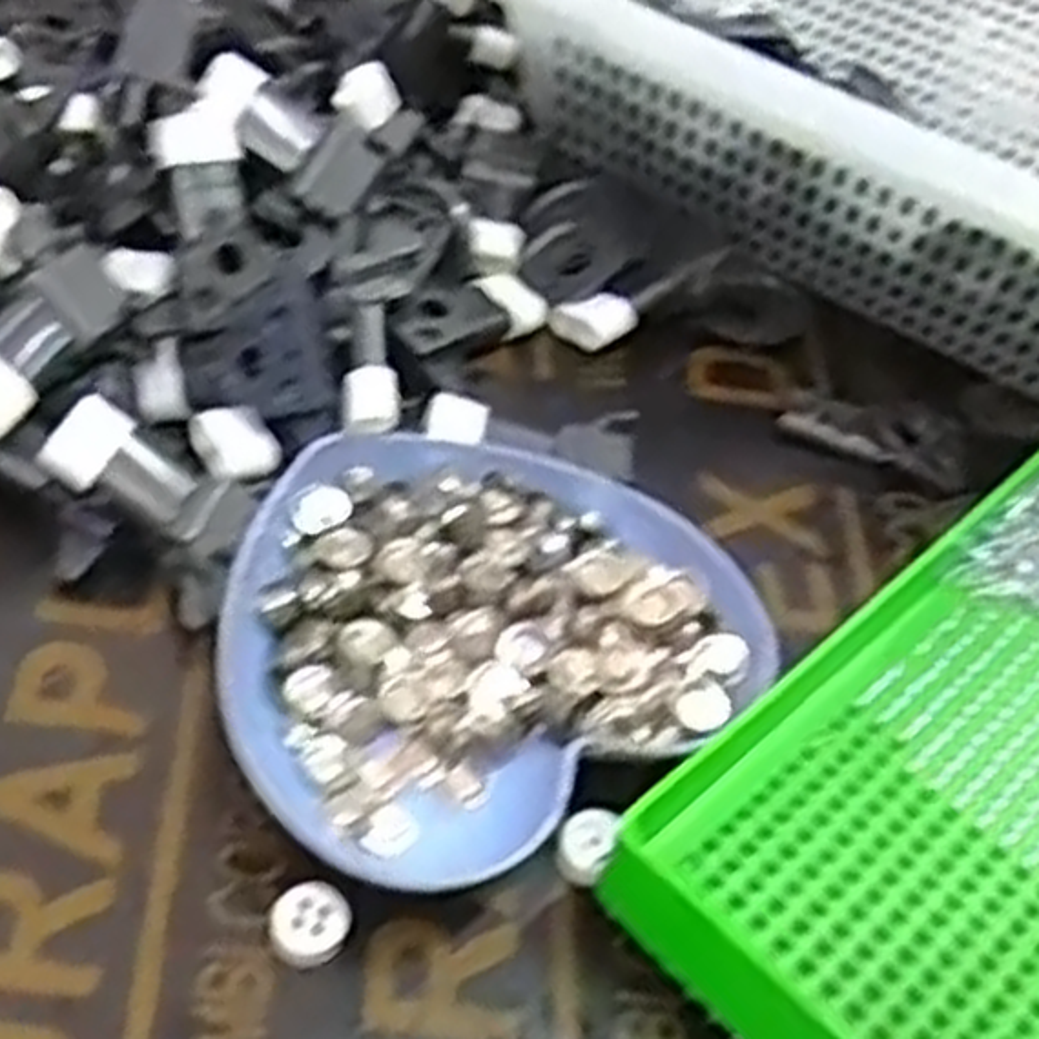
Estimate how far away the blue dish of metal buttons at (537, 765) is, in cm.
37.4
